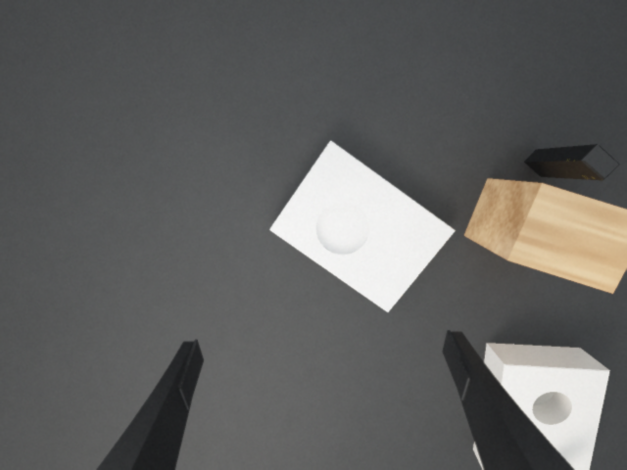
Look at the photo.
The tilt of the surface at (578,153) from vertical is 0 degrees.
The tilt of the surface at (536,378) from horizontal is 0 degrees.
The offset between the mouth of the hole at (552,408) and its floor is 2 centimeters.
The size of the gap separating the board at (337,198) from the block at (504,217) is 1 centimeter.
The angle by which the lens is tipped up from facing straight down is 12 degrees.
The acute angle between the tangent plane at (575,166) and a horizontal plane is 90 degrees.
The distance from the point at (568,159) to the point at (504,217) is 4 centimeters.
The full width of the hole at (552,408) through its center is 2 centimeters.
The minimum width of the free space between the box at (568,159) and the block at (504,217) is 1 centimeter.
